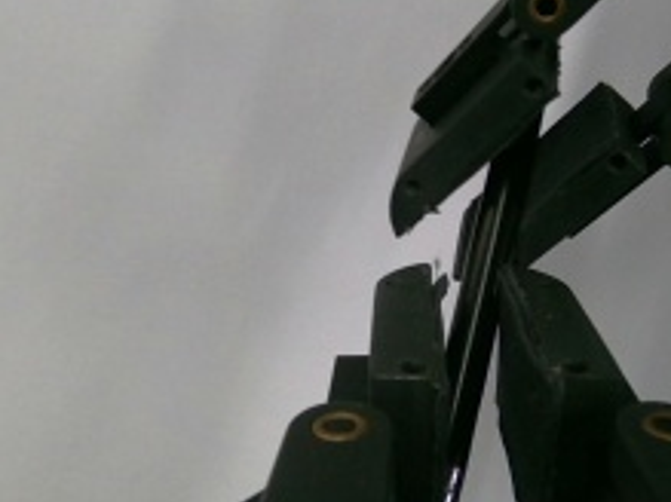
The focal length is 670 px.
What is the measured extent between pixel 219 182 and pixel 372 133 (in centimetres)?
5.1

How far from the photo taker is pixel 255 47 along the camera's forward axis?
0.748ft

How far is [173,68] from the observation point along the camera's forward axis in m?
0.226

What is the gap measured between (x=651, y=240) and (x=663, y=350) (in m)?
0.036

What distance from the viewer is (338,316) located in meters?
0.197

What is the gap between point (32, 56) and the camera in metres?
0.228

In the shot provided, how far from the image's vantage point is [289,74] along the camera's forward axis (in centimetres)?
22.5

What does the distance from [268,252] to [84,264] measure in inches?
2.12

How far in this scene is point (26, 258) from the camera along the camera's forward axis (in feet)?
0.673

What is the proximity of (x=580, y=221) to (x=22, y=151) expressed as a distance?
0.174m

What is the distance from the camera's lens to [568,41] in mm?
228

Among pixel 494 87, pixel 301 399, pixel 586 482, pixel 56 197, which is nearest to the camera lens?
pixel 586 482

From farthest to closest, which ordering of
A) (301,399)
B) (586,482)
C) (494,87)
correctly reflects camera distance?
(301,399), (494,87), (586,482)

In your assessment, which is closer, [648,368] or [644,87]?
[648,368]

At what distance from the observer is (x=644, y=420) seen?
6.4cm

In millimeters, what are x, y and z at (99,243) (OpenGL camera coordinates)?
(-70, 2, -206)

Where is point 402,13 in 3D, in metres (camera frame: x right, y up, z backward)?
(0.024, 0.082, -0.232)

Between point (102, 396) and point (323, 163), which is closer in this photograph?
point (102, 396)

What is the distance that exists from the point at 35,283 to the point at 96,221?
0.97 inches

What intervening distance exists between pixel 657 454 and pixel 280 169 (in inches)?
6.58

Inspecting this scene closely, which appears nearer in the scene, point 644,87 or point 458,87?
point 458,87

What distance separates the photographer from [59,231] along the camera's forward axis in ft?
0.682

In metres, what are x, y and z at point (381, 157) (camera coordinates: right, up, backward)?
(0.015, 0.030, -0.214)
